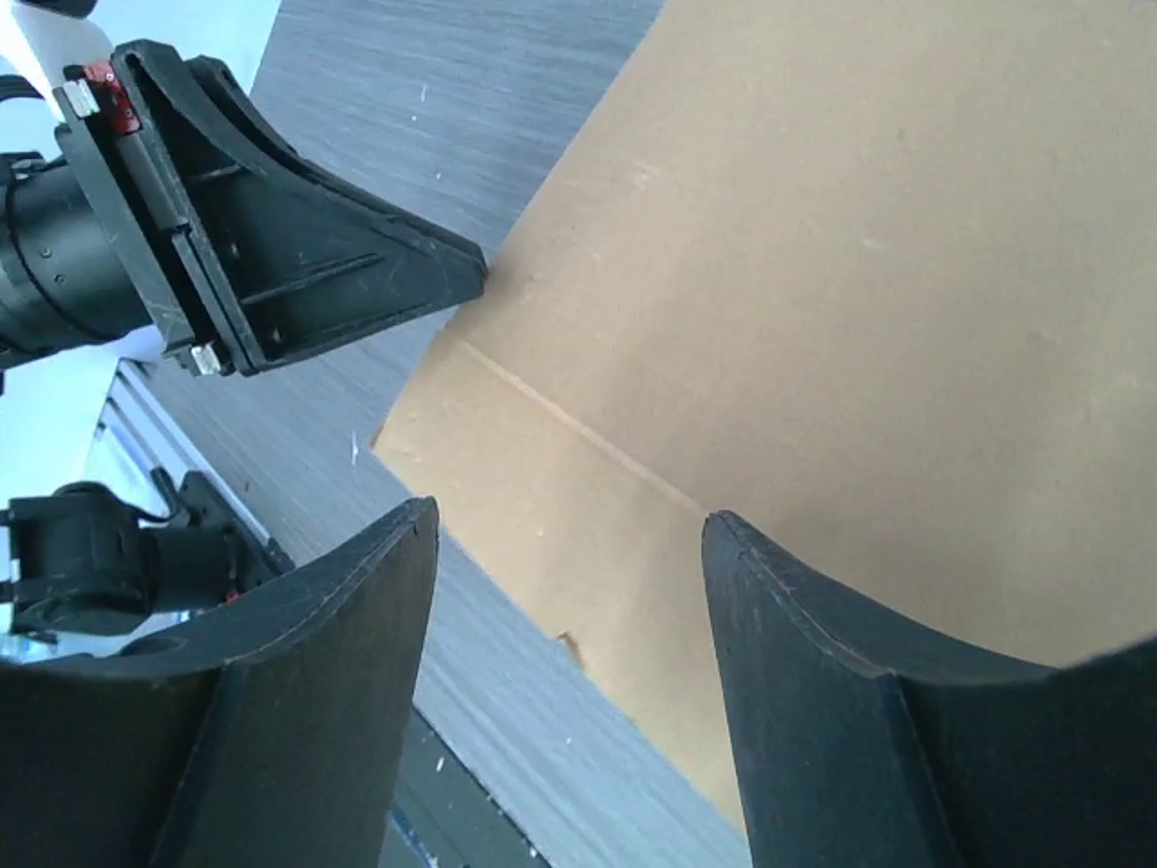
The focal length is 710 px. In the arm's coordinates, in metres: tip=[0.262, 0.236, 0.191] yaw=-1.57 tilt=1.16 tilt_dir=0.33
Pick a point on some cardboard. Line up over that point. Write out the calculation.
Cardboard: at (825, 288)
Where the gripper would land: (692, 529)
Offset right in the picture: about 0.031 m
Offset up in the picture: about 0.072 m
Picture right, in the arm's axes = (cos(yaw), sin(yaw)) = (cos(-1.57), sin(-1.57)) = (0.001, -1.000)
Picture up, in the arm's axes = (-sin(yaw), cos(yaw)) = (1.000, 0.001)
Move = offset right * picture right + offset up * picture up = 0.031 * (0.001, -1.000) + 0.072 * (1.000, 0.001) = (0.072, -0.031) m
New position = tip + move = (0.262, 0.236) + (0.072, -0.031) = (0.334, 0.205) m
Distance to move = sqrt(0.072^2 + (-0.031)^2) = 0.078 m
Lined up before moving (within 0.02 m)? 0.078 >= 0.02, so no
